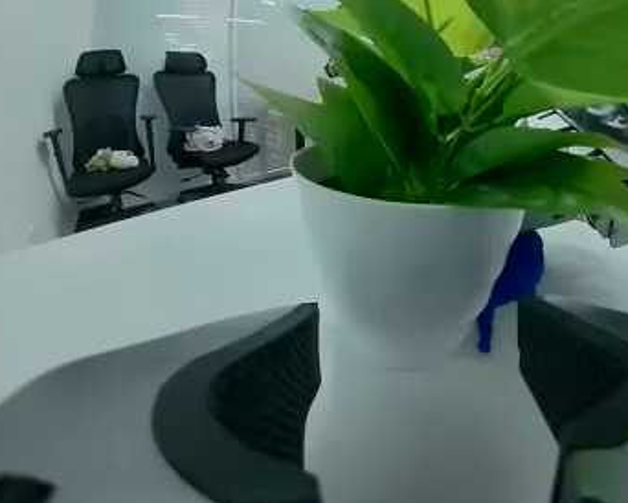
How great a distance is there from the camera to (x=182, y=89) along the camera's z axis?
6.116ft

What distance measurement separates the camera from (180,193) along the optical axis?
228.5cm

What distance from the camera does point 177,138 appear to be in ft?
6.280

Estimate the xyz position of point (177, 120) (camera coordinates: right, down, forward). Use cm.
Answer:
(-102.9, -85.4, 189.4)

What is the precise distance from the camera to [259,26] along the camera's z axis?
1993mm

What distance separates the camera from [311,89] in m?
2.535

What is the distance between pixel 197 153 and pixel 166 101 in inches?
16.95

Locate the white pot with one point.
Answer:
(404,278)

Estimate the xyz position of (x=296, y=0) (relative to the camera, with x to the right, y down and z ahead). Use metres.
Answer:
(-0.357, -2.219, 1.985)

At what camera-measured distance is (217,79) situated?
82.07 inches

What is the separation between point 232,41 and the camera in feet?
6.459

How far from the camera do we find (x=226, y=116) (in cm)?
228.2
